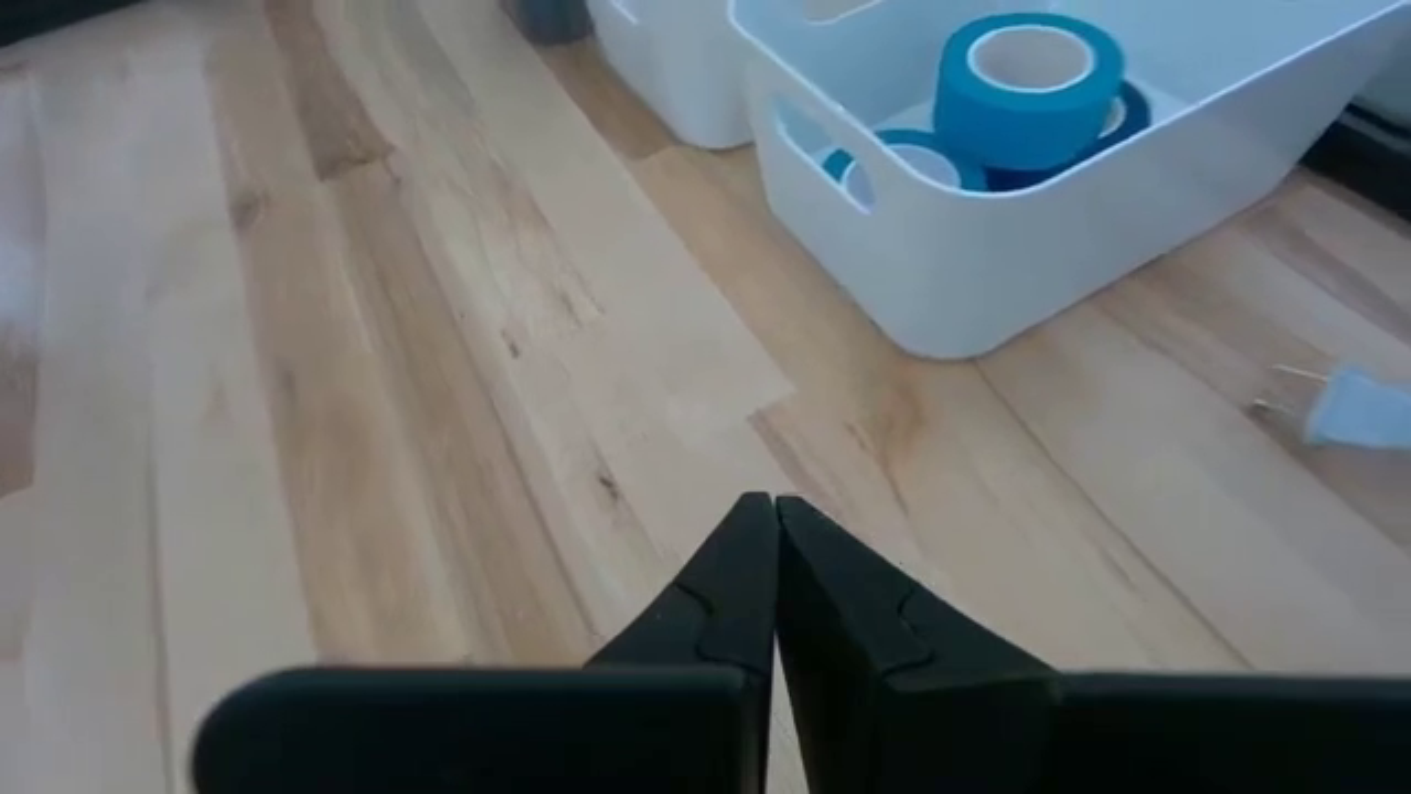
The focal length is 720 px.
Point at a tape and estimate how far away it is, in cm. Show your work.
Pixel: (1030, 65)
Opposite edges: (940, 79), (1109, 102)
Size in pixels = sqrt((1109 - 940)^2 + (102 - 79)^2) = 171 px
Physical size ≈ 5.6 cm
Depth = focal length * physical size / size in pixels = 720 * 5.6 / 171 = 23.6 cm
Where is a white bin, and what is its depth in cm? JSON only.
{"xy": [962, 265], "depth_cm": 20.5}
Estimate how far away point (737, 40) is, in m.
0.239
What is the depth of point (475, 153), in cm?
35.2
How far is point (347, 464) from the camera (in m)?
0.257
